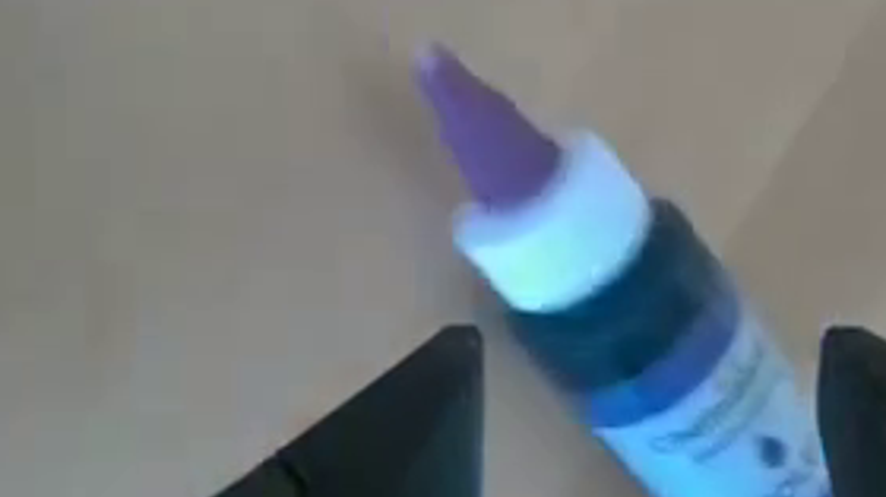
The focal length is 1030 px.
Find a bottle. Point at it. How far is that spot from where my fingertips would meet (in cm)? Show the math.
Where the fingertips would meet: pixel (637, 395), depth ≈ 10.9 cm
Bottle: pixel (637, 327), depth ≈ 15.6 cm
Forward = object depth - fingertip depth = 15.6 - 10.9 = 4.7 cm
Right of the fingertips ≈ 0.5 cm
Down from the fingertips ≈ -0.2 cm
Straight-line distance = √(forward² + right² + down²) = √(4.7² + 0.5² + (-0.2)²) = 4.7 cm
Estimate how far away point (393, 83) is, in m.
0.164
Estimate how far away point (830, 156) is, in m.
0.217
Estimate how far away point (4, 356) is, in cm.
14.0
